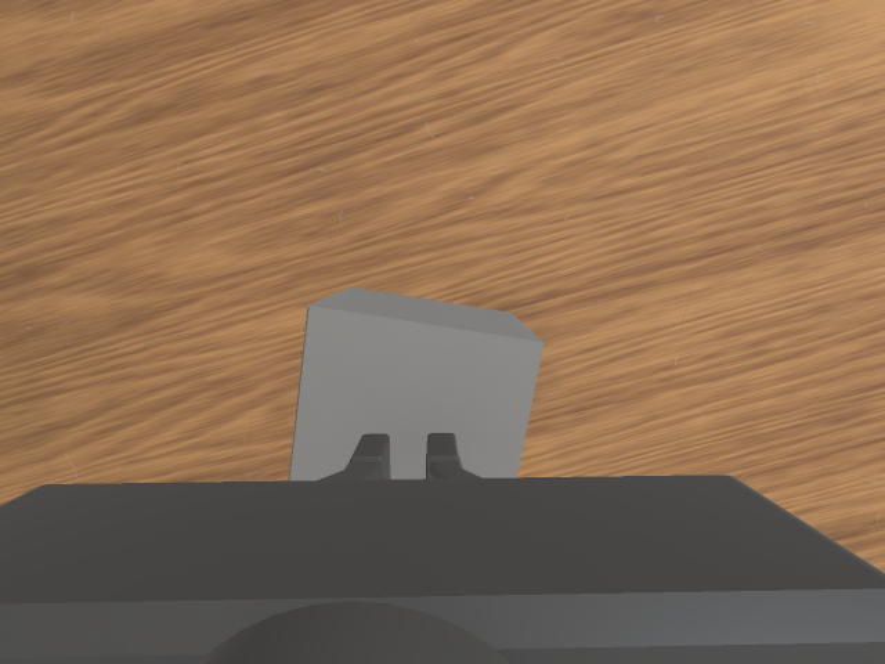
Q1. Operator question: how far should I jog the arm left/right and up/down to center on the box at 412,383?
A1. 0.001 m to the right and 0.025 m up in the tool frame.

Q2. How much should the claw move across and up or down to aim at the surface at 457,270?
A2. 0.021 m to the right and 0.069 m up in the tool frame.

Q3. The surface at 360,116: nearer than 0.4 m to the end effector's fingertips? True or false?
A3. true

Q4. What's the hand-relative offset to the surface at 834,79?
A4. 0.206 m to the right, 0.162 m up and 0.078 m forward.

